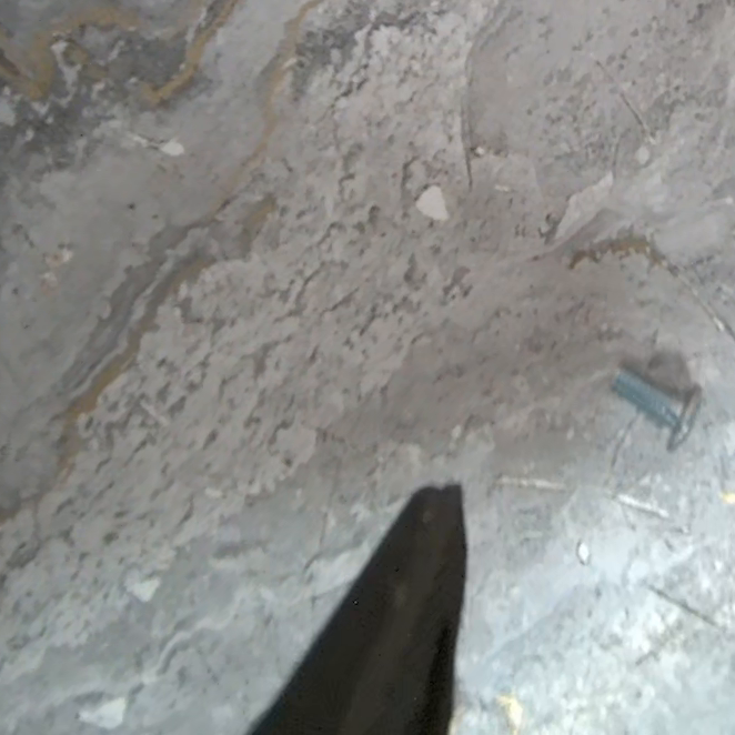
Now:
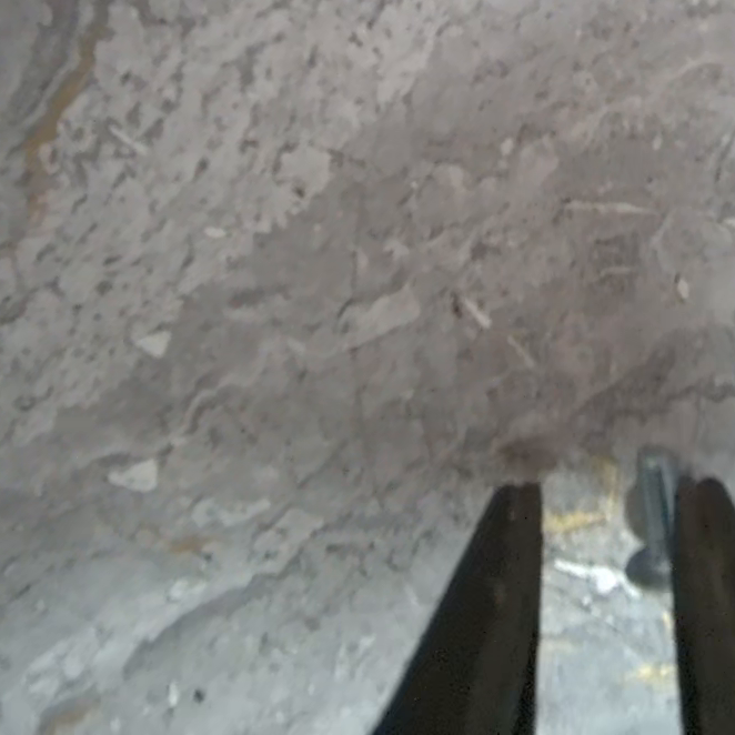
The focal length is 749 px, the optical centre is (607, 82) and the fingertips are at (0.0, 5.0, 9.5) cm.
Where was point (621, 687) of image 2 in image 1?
out of view
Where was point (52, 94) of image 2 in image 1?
[98, 373]
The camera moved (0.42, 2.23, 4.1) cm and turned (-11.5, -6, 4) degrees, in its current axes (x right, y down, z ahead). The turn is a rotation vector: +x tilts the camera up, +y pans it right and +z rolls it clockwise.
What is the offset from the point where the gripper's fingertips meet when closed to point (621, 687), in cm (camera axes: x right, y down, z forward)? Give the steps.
In image 1: out of view, so can't triangulate
Depth ~ 10.7 cm
Right of the camera ~ 0.2 cm
Down from the camera ~ 8.1 cm
From the fingertips = (right, down, depth) - fingertips = (0.2, 8.1, 10.7) - (0.0, 5.0, 9.5) = (0.2, 3.1, 1.2) cm
Between the fingers? no
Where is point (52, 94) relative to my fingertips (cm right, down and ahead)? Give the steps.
In image 1: (98, 373)
Lens distortion: small
With the camera's turn undone = (98, 373) rotated by (11.5, 6, -4) degrees = (243, 227)
Parallax in x = 243 - 52 = 191 px
Pixels from centre = 243 - 607 = -364 px
Depth = (focal length * move right - pixels from centre * move ahead) / parallax = (749 * 0.42 - (-364) * 4.1) / 191 = (314.58 - (-1492.4)) / 191 = 1806.98 / 191 = 9.5 cm
Right of the camera = (x - centre x) * depth / focal length = (52 - 607) * 9.5 / 749 = -7.0 cm
Down from the camera = (y - centre y) * depth / focal length = (94 - 82) * 9.5 / 749 = 0.2 cm
From the fingertips = (right, down, depth) - fingertips = (-7.0, 0.2, 9.5) - (0.0, 5.0, 9.5) = (-7.0, -4.8, 0.0) cm
Between the fingers? no
